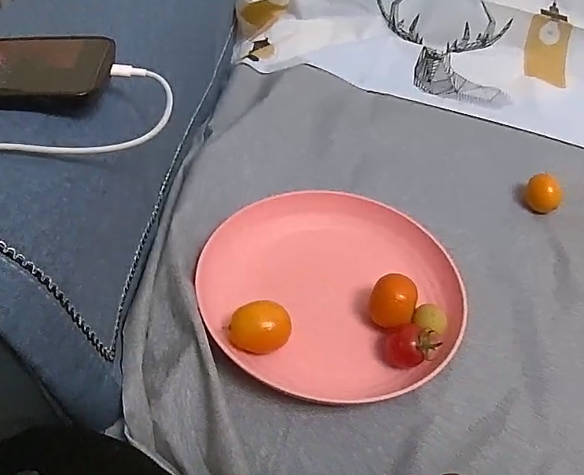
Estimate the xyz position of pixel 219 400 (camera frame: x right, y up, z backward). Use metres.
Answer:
(-0.045, -0.101, -0.353)

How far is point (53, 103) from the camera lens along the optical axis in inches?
13.17

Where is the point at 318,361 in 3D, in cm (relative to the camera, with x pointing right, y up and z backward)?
(1.9, -8.6, -40.1)

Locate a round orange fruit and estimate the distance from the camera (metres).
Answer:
(394, 301), 0.409 metres

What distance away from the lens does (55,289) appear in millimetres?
291

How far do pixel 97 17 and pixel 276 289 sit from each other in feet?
0.877

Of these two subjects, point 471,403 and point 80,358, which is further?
point 471,403

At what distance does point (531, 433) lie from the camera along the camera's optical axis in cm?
37.9

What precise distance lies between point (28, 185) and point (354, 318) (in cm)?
24.8

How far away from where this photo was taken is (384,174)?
0.566m

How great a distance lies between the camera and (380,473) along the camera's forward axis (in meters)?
0.352

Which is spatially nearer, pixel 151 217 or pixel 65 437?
pixel 65 437

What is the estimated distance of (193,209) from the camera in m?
0.468

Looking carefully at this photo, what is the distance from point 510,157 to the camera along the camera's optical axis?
0.611 meters

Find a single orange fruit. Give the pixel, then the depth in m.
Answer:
(543, 193), 0.546 m

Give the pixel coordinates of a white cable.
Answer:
[72,150]

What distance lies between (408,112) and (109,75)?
1.263ft

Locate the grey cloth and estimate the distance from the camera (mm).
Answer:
(535, 378), 412 mm

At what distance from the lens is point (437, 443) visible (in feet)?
1.206

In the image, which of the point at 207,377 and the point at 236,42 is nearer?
the point at 207,377

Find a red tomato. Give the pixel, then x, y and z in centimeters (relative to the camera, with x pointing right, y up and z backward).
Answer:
[409,347], at (8.2, -7.4, -39.4)

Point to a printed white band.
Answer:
(535, 40)

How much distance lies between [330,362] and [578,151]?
439 millimetres
